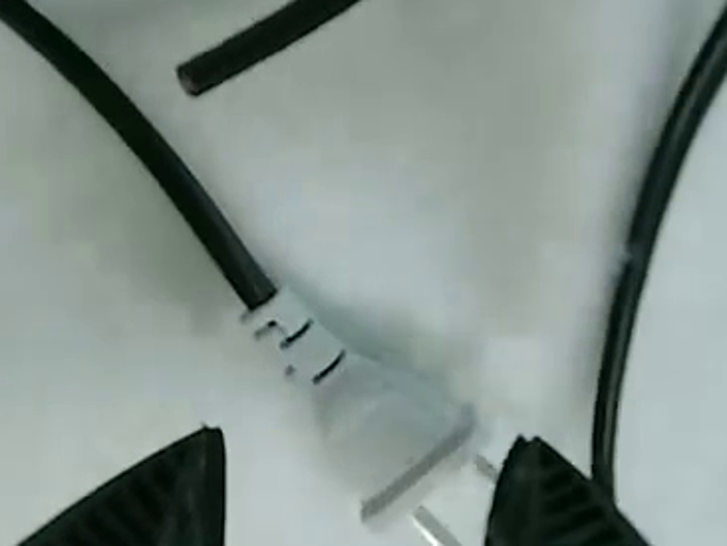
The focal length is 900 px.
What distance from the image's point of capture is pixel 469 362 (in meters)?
0.151

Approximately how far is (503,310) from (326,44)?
5.1cm

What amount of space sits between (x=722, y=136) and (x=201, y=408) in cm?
8.9

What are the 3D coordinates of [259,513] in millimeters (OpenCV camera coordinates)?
(-18, 42, 155)

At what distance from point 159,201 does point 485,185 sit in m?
0.048

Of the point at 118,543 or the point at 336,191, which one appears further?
the point at 336,191

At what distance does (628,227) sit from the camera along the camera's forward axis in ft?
0.479

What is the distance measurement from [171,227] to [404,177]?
0.035 m

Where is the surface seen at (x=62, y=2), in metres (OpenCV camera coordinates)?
(-0.039, -0.035, 0.117)

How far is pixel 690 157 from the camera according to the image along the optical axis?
0.471 feet

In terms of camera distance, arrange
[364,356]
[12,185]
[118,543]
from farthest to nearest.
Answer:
[364,356]
[12,185]
[118,543]

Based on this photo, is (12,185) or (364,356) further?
(364,356)

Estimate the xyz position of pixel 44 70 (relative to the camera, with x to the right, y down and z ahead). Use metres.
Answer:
(-0.043, -0.027, 0.119)

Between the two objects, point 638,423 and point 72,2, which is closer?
point 72,2

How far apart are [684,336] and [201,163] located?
0.275ft

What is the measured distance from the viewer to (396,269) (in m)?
0.142

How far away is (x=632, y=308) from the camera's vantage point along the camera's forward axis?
0.151 m

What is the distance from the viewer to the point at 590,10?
132 mm

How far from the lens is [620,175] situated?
142mm

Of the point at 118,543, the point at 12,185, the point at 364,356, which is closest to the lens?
the point at 118,543

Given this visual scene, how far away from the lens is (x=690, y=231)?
5.84 inches

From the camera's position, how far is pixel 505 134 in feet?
0.448
